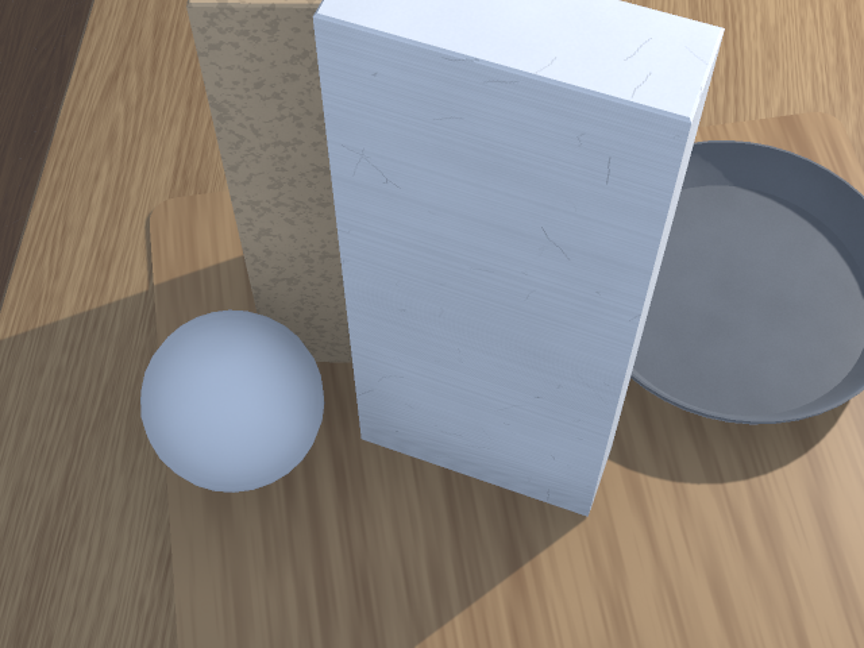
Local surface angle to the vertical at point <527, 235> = 0°
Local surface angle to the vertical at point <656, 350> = 90°
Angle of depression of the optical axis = 59°
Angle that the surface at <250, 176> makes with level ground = 90°
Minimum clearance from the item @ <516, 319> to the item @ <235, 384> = 1.2 cm
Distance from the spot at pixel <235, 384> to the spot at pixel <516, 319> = 11.1 cm
